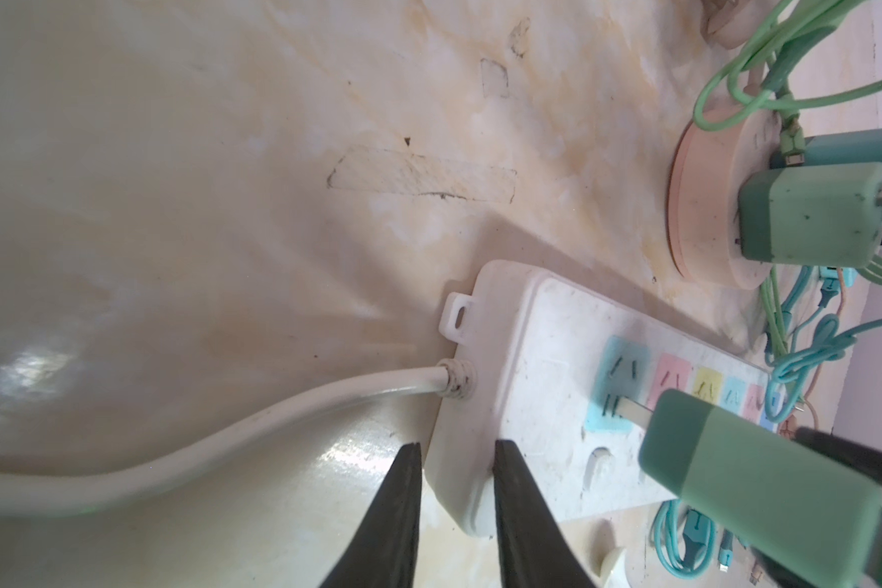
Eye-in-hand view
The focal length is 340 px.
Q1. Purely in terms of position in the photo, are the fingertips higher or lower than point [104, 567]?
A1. Higher.

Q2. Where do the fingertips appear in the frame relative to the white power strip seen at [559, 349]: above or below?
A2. Below.

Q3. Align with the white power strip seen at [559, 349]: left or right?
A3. right

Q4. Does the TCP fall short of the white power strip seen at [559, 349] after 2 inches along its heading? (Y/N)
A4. N.

